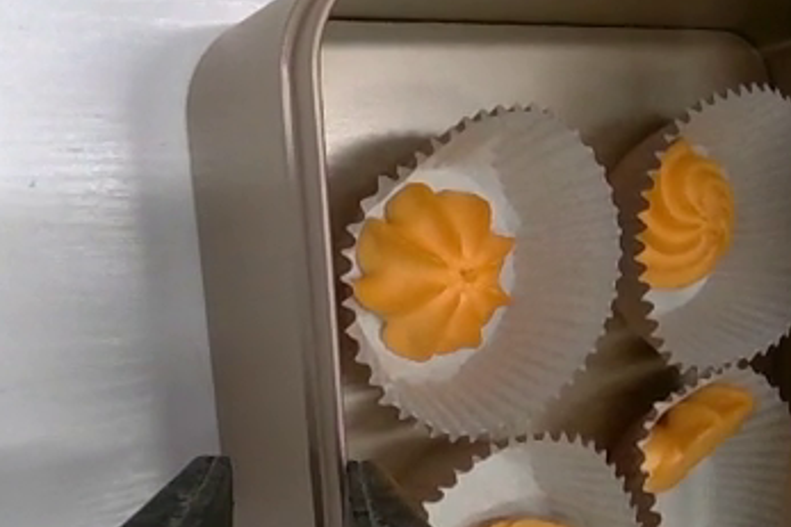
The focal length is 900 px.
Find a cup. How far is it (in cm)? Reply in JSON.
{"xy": [566, 252], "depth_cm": 22.6}
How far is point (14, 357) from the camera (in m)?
0.18
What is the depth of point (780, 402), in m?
0.25
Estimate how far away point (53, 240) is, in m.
0.18
